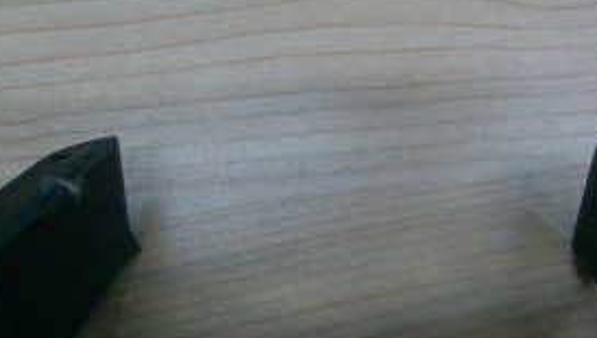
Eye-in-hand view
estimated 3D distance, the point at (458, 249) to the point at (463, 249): 0.1 cm.
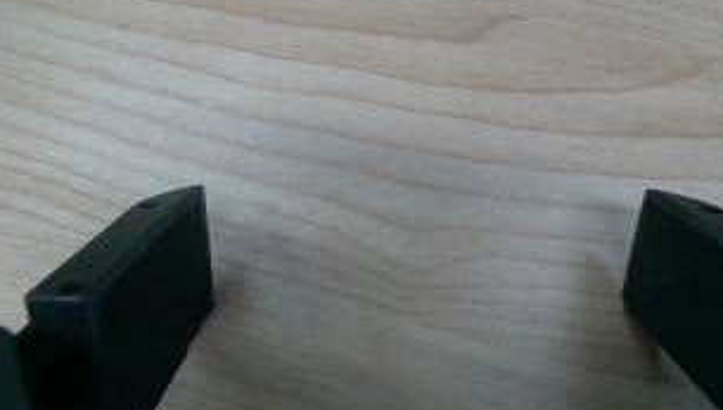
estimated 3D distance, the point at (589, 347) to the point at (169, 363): 7.5 cm.
